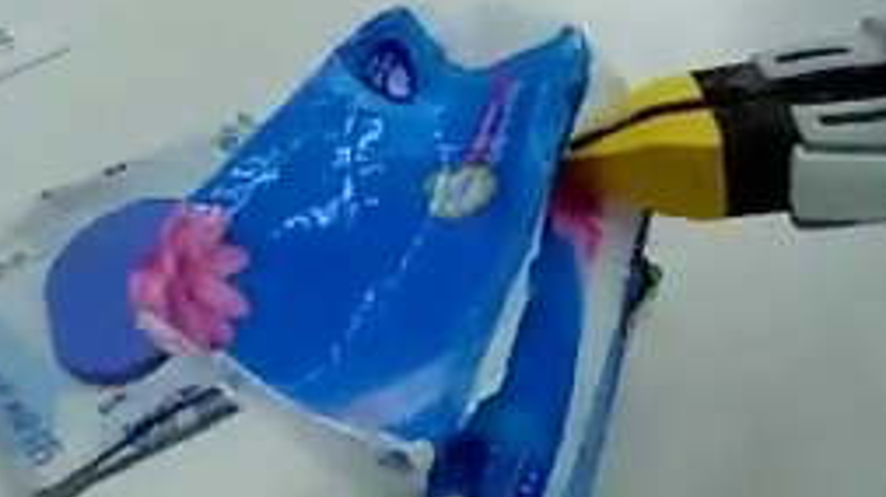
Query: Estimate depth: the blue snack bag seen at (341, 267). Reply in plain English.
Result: The depth of the blue snack bag seen at (341, 267) is 0.160 metres.
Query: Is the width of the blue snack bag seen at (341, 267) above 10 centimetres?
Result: no
